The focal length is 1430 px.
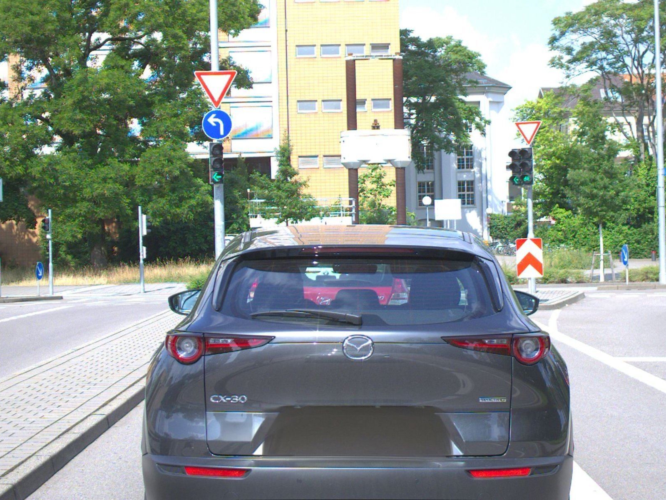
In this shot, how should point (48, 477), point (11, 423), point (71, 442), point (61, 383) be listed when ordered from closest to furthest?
point (48, 477) < point (71, 442) < point (11, 423) < point (61, 383)

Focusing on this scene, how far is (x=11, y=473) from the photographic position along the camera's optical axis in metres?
8.26

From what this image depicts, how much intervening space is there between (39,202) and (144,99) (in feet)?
22.1

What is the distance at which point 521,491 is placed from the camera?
17.7ft

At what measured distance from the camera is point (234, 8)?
227 feet

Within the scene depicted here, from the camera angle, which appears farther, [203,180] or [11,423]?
[203,180]

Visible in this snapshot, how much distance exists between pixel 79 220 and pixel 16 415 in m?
56.5

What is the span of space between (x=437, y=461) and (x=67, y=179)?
62.1 m

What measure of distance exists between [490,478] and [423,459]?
1.20 feet

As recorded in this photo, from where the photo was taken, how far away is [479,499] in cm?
534

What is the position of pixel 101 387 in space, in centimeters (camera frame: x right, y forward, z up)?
(-207, 1274, -122)

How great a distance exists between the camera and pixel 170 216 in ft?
221

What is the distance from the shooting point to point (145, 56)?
76180 millimetres

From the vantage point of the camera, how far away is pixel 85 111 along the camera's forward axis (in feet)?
213

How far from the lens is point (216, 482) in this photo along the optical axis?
5.38m

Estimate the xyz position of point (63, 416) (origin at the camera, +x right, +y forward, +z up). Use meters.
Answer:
(-2.03, 10.76, -1.25)

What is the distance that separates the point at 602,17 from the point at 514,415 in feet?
252

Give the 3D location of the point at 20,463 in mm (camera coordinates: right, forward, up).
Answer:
(-1891, 8652, -1279)

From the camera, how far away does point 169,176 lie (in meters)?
66.9

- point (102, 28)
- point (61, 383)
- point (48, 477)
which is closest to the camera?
point (48, 477)

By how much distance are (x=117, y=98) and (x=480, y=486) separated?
6169cm

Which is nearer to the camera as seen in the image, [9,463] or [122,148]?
[9,463]

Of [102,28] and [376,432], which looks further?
[102,28]
